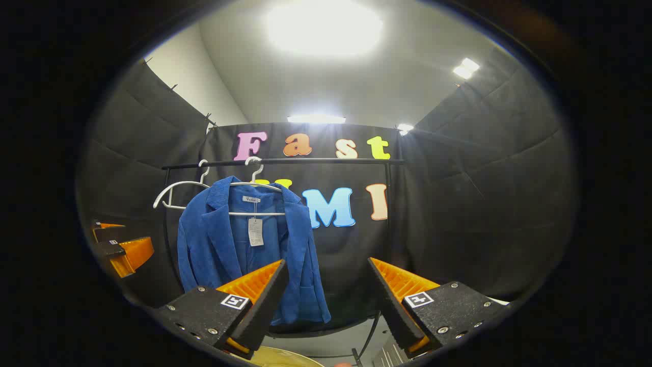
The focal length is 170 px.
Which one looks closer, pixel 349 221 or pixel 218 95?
pixel 349 221

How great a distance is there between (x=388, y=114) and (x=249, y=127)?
2.627 metres

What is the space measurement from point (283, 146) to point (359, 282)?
1254 millimetres

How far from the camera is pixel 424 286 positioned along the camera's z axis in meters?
0.077

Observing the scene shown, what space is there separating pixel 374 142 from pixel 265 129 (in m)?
0.931

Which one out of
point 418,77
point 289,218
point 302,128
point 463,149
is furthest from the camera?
point 418,77

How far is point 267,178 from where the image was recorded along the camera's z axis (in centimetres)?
114.0

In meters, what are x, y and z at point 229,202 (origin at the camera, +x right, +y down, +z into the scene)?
(-0.265, 0.045, 0.384)

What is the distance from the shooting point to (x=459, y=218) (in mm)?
672

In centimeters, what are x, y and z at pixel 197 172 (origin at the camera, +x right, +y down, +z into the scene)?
(-105.1, -14.3, 101.5)

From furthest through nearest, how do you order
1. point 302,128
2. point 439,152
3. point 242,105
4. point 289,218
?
point 242,105 > point 302,128 > point 439,152 > point 289,218

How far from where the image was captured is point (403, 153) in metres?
1.192

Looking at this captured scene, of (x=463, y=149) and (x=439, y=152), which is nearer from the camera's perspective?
(x=463, y=149)

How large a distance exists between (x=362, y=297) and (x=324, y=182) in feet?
3.143

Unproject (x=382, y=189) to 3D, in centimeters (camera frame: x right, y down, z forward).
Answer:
(39.5, 1.9, 110.8)

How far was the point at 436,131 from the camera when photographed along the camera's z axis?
89.1 centimetres

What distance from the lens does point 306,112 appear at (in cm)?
279.0

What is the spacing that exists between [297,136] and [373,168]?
66.6cm

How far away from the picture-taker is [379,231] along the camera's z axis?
1008 millimetres

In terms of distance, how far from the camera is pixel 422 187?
0.975 metres

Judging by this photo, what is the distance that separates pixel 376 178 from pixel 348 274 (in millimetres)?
786

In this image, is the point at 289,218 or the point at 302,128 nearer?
the point at 289,218

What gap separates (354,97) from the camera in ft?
7.814
